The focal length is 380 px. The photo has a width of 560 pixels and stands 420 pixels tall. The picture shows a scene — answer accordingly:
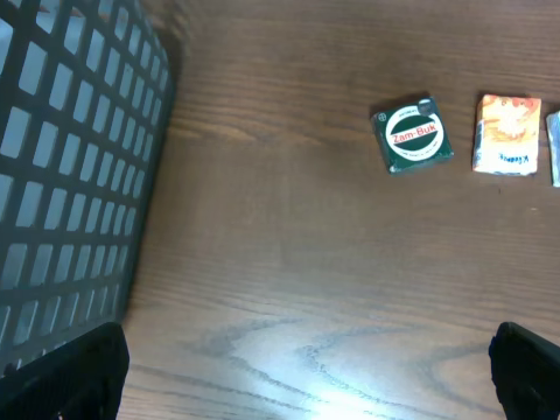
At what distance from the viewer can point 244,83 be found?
1.385ft

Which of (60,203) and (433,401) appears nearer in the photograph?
(60,203)

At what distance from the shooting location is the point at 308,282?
385mm

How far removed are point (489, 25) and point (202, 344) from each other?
45.6 cm

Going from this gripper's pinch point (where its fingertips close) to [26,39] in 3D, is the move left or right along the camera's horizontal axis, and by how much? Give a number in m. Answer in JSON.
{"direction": "left", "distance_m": 0.135}

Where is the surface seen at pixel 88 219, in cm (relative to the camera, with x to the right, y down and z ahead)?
(-14.4, 0.7, 29.3)

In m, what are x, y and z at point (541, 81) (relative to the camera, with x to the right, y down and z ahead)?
(0.277, -0.136, 0.379)

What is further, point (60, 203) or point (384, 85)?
point (384, 85)

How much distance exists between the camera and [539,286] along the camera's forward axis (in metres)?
0.355

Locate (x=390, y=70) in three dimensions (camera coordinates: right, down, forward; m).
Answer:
(0.120, -0.151, 0.402)

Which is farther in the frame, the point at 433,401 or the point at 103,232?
the point at 433,401

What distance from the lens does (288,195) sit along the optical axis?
40.0 centimetres

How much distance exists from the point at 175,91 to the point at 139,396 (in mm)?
326

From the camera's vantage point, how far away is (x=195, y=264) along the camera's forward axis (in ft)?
1.323

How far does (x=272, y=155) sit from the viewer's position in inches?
16.04

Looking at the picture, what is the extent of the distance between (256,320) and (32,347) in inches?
7.61

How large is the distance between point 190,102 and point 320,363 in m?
0.310

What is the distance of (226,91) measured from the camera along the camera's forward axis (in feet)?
1.390

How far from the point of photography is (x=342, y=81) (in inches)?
16.04

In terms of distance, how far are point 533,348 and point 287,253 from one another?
321 millimetres

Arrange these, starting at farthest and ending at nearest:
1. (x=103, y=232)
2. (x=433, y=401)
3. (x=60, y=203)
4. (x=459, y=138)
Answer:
(x=459, y=138), (x=433, y=401), (x=103, y=232), (x=60, y=203)

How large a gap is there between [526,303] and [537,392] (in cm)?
34.8

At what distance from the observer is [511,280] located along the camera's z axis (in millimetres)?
359

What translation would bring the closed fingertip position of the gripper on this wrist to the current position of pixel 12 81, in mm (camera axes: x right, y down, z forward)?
(-139, -98, 102)

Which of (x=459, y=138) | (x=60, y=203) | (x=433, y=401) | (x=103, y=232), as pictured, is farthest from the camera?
(x=459, y=138)

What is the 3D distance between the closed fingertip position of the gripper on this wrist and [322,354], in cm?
30.3

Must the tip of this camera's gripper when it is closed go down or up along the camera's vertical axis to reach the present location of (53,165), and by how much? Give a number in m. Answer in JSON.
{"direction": "up", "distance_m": 0.061}
